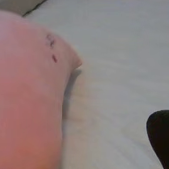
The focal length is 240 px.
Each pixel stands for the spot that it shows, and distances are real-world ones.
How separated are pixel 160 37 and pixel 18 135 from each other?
503 millimetres

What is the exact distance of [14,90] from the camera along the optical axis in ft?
0.66

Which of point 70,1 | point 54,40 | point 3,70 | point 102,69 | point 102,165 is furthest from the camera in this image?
point 70,1

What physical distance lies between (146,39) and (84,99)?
28.8 centimetres

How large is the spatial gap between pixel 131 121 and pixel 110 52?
223 mm

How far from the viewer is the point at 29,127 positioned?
18.4 cm

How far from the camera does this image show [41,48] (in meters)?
0.28

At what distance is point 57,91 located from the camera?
0.855 ft

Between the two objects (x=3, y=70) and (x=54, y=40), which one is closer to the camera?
(x=3, y=70)

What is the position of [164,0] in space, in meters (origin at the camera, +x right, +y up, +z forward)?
(0.274, 0.291, 0.886)

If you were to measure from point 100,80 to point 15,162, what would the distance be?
28.9cm

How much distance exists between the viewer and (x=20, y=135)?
0.17m

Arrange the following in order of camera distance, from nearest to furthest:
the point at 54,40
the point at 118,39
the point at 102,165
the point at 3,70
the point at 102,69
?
the point at 3,70 → the point at 102,165 → the point at 54,40 → the point at 102,69 → the point at 118,39

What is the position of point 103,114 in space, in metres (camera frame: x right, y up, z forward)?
(0.027, -0.044, 0.346)

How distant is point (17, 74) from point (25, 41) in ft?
0.21

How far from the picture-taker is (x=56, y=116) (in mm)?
227

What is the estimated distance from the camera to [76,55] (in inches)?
15.61

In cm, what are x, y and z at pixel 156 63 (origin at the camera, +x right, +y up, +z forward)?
(13.9, 4.1, 48.7)

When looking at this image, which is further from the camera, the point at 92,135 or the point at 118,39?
the point at 118,39

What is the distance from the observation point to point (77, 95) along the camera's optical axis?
385 millimetres

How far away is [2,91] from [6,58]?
1.78 inches

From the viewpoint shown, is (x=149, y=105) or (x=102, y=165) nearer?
(x=102, y=165)

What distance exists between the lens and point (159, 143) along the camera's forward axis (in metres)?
0.10
